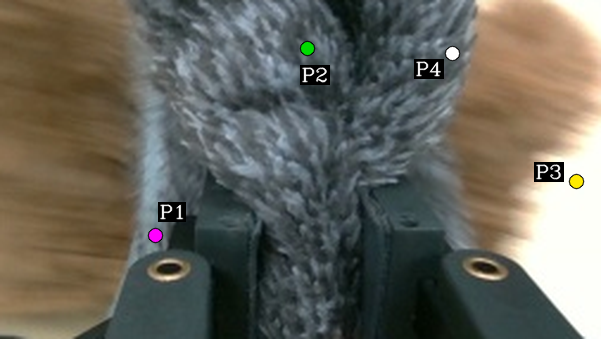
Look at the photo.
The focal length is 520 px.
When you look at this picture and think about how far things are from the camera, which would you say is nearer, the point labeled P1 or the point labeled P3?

the point labeled P1

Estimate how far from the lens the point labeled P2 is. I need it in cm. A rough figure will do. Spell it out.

eight centimetres

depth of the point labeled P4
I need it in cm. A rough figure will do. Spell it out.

eight centimetres

